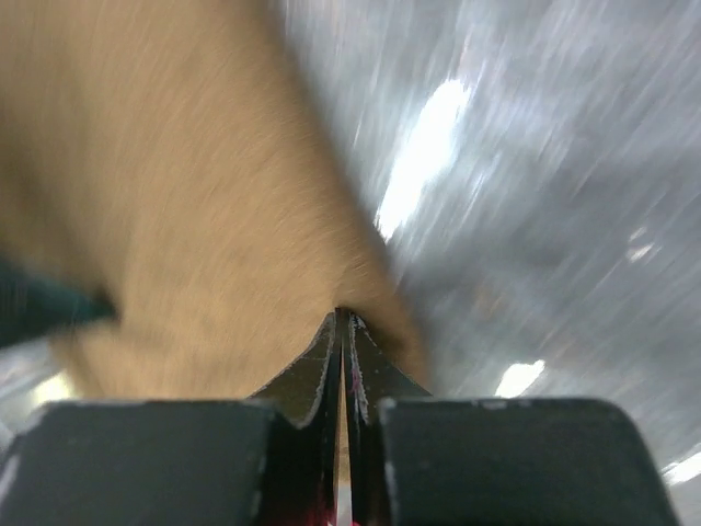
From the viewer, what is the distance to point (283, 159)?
0.148 meters

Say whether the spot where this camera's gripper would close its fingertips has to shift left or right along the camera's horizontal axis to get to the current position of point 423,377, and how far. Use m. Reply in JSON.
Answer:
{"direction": "right", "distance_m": 0.028}

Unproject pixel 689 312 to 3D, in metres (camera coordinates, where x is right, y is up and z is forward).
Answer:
(0.086, -0.012, 0.107)

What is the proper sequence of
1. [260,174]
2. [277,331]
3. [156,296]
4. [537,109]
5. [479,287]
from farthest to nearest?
[156,296] → [277,331] → [260,174] → [479,287] → [537,109]

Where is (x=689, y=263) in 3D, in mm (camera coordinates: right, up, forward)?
(83, 0, 103)

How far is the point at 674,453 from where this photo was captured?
120mm

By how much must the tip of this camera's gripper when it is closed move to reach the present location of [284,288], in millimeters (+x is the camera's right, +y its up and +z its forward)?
(-23, 11, 17)

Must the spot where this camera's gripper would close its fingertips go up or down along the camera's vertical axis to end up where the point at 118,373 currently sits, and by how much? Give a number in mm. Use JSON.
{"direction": "down", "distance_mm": 44}

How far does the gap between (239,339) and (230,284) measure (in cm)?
2.6

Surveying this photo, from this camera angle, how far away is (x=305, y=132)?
0.142 metres

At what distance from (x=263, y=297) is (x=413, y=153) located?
0.085 m

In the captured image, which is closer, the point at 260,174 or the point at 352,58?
the point at 352,58

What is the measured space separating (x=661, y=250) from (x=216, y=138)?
14.4 cm

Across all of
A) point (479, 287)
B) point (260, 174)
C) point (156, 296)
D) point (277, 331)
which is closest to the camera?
point (479, 287)

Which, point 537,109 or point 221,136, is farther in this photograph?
point 221,136

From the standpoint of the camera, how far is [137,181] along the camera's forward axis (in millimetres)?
188

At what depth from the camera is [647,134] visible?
99 mm

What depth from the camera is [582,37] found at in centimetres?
9.8

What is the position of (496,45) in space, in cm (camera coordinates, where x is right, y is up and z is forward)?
(3.7, 5.5, 10.7)

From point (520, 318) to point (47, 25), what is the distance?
8.61 inches

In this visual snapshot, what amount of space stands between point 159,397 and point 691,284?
0.800 feet

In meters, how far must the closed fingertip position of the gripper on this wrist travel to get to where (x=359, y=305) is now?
0.009

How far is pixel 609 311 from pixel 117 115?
0.197 metres

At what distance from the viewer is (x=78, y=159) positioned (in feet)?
0.675

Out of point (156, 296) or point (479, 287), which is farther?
point (156, 296)

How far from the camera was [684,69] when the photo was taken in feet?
0.302

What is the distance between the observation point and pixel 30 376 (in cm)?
32.2
